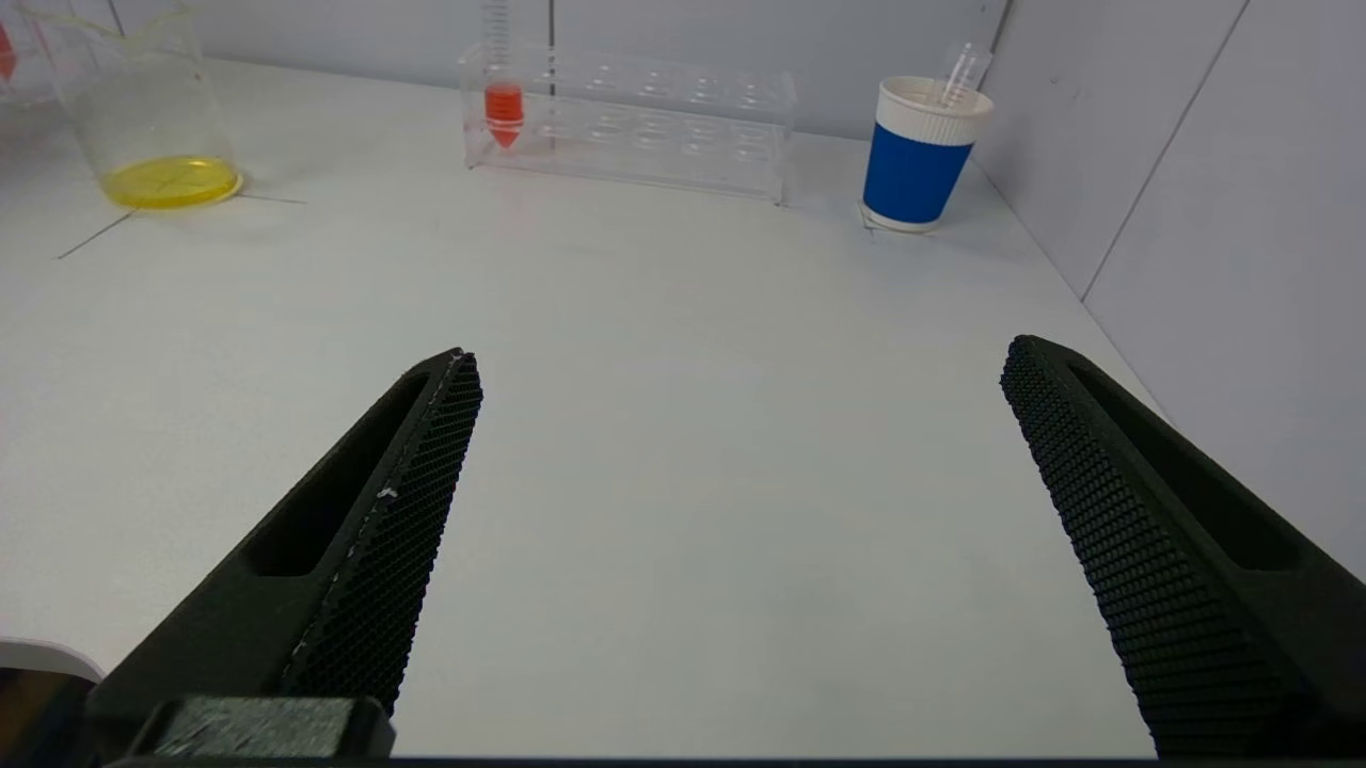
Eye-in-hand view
From this photo, how wide is the blue-sleeved white paper cup @ <926, 134>?
[A] 0.099 m
[B] 0.063 m
[B] 0.063 m
From the camera, how far is the blue-sleeved white paper cup @ <926, 134>?
[A] 1.264 m
[B] 0.454 m
[C] 0.757 m
[B] 0.454 m
